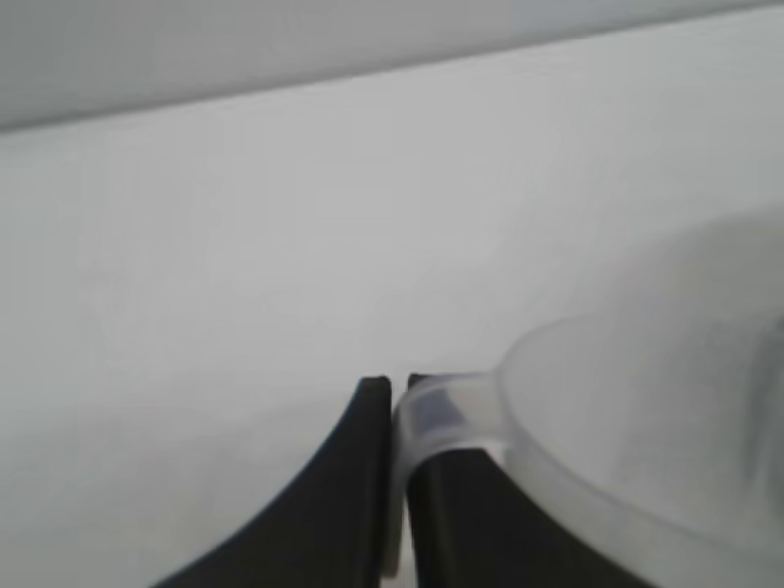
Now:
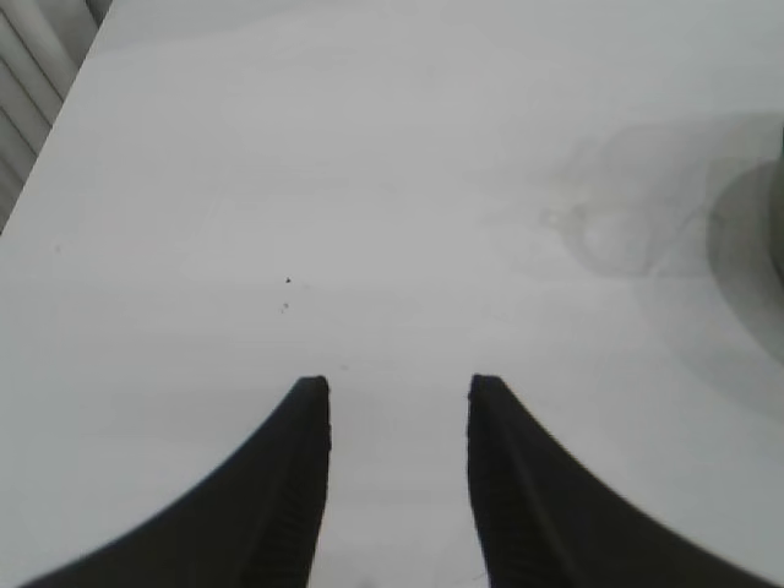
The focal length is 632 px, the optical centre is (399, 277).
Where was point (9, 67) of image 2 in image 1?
out of view
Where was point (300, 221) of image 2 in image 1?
out of view
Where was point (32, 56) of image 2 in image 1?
out of view
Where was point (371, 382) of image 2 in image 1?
out of view
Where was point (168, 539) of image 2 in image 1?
on the gripper
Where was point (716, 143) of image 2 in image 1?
[685, 299]
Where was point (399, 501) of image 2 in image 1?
out of view
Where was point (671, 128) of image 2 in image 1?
[595, 286]
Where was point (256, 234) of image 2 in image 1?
out of view
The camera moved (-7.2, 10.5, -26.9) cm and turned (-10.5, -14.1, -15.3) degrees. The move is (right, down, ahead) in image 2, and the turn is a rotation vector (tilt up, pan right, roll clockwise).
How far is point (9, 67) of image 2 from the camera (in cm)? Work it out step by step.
In image 1: out of view, so can't triangulate
Depth ≈ 62.4 cm
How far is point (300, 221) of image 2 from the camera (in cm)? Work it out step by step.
In image 1: out of view, so can't triangulate
Depth ≈ 44.8 cm
